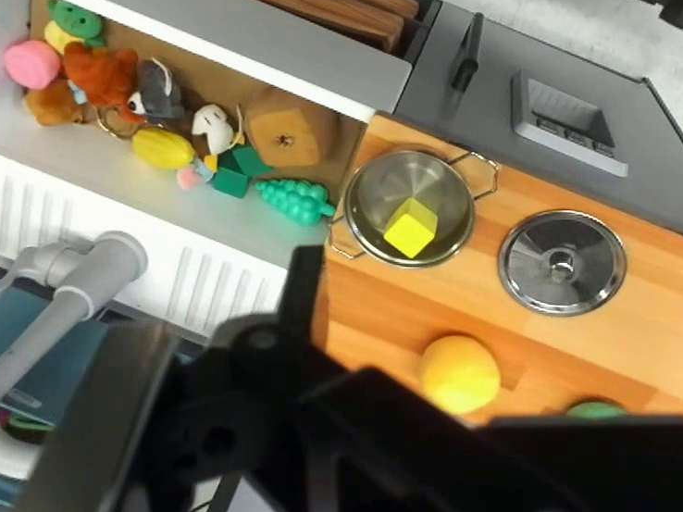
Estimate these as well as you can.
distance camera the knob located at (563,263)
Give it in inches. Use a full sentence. Measured from the camera, the knob located at (563,263) is 21 in away.
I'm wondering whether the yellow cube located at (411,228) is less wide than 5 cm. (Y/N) Y.
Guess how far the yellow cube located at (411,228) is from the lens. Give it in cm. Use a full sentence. The yellow cube located at (411,228) lies at roughly 52 cm from the camera.
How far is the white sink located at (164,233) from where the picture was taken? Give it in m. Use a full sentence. From the lens, the white sink located at (164,233) is about 0.58 m away.
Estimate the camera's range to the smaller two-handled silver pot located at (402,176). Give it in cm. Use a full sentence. Looking through the camera, the smaller two-handled silver pot located at (402,176) is about 52 cm away.
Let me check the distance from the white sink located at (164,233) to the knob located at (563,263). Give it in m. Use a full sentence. A string stretched from the white sink located at (164,233) to the knob located at (563,263) would measure 0.34 m.
